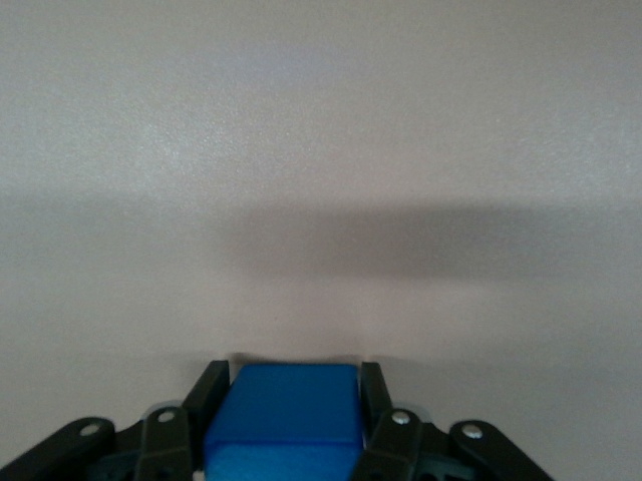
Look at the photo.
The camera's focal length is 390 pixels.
the blue block at x=286, y=419 camera range = 124mm
greater camera distance (the surface at x=106, y=433, the surface at x=211, y=56) = the surface at x=211, y=56
range to the surface at x=202, y=397 = 128mm
